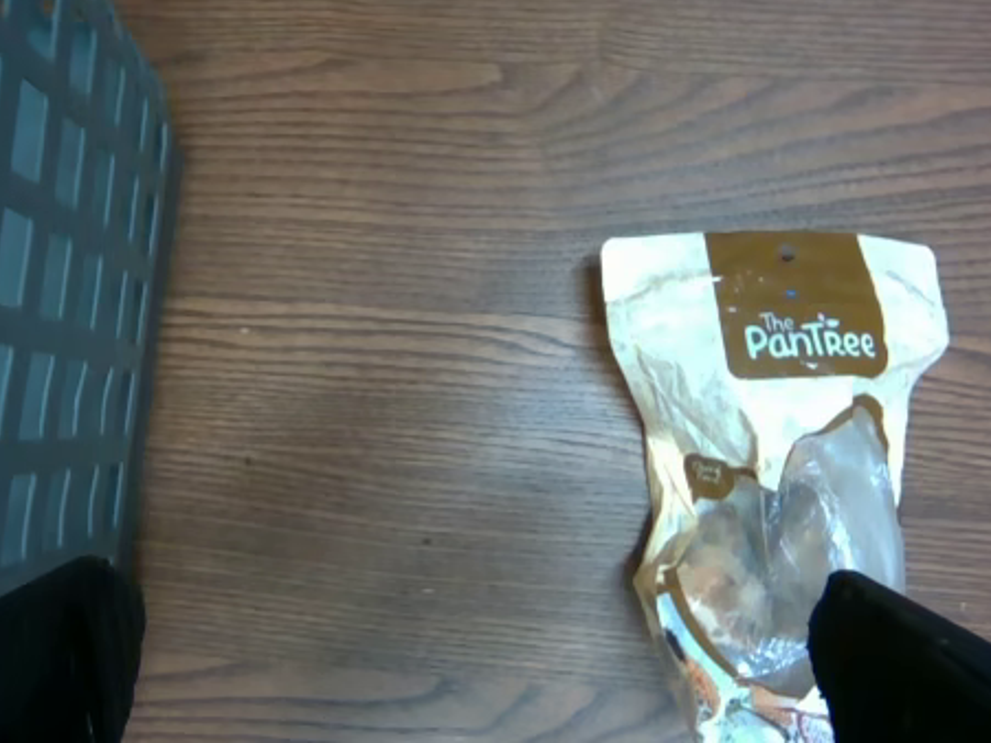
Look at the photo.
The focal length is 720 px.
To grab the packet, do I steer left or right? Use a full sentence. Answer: With the gripper as reference, the packet sits to the right.
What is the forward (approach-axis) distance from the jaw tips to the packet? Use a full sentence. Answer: For the fingertips to be even with the packet, the arm must advance 19.2 centimetres.
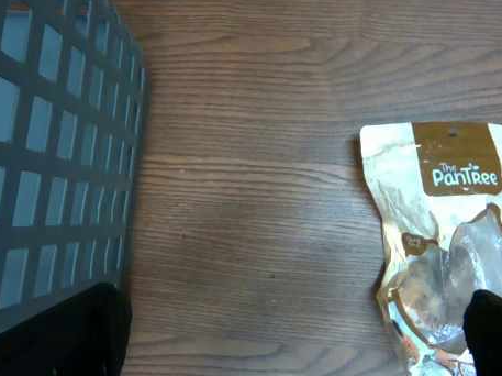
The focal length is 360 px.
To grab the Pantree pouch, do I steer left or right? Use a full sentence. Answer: With the gripper as reference, the Pantree pouch sits to the right.
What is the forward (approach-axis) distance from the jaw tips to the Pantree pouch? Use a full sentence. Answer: For the fingertips to be even with the Pantree pouch, the arm must advance 18.4 centimetres.
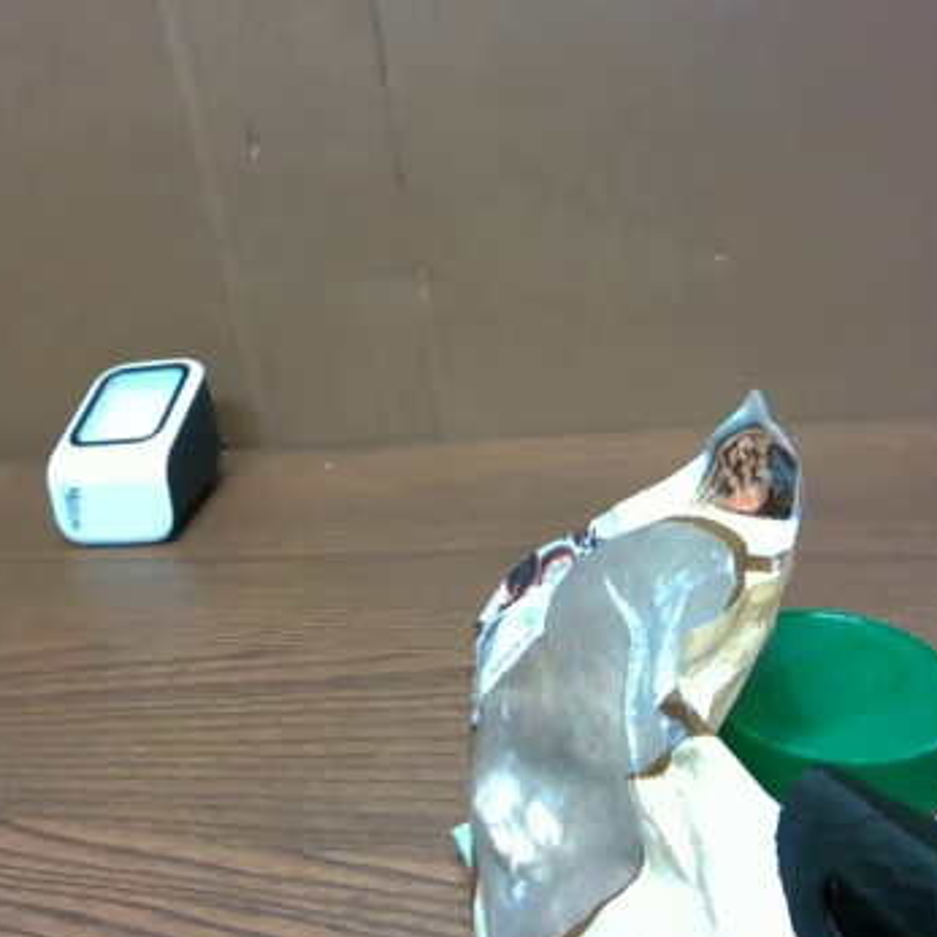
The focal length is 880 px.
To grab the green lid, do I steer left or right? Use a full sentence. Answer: With the gripper as reference, the green lid sits to the right.
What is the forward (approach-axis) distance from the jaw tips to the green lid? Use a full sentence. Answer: For the fingertips to be even with the green lid, the arm must advance 12.1 centimetres.
